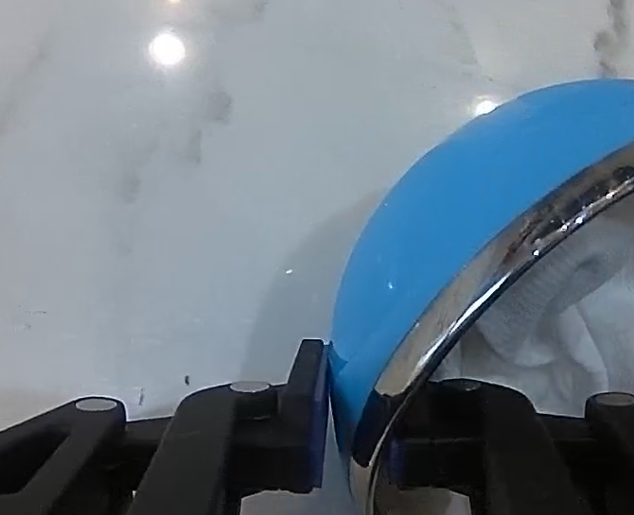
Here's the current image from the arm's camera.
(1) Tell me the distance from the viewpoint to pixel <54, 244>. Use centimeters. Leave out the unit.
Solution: 17.5
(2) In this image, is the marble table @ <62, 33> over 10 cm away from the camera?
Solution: yes
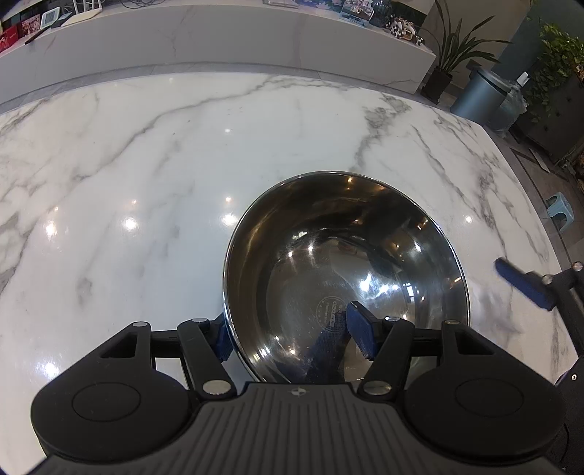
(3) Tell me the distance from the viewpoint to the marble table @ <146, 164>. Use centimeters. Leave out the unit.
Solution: 20.0
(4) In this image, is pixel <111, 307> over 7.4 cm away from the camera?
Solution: yes
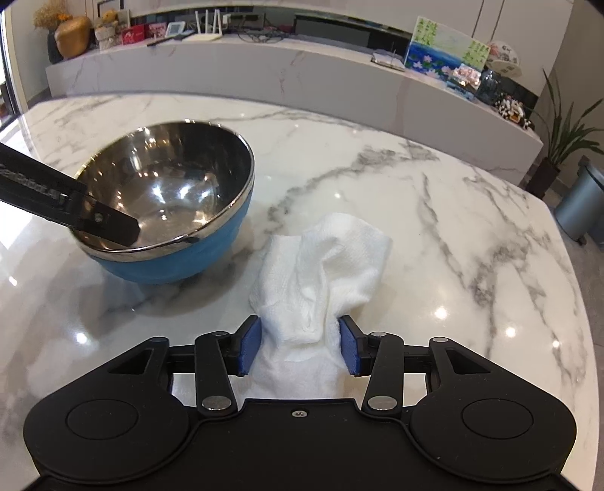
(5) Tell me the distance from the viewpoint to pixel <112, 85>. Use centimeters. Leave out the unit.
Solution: 126.9
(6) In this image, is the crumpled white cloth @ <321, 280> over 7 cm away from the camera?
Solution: yes
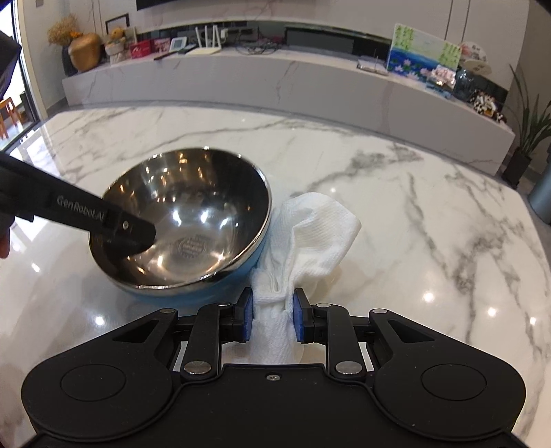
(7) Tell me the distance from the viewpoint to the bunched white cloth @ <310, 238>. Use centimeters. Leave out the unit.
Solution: 14.7
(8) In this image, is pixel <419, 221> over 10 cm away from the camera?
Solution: yes
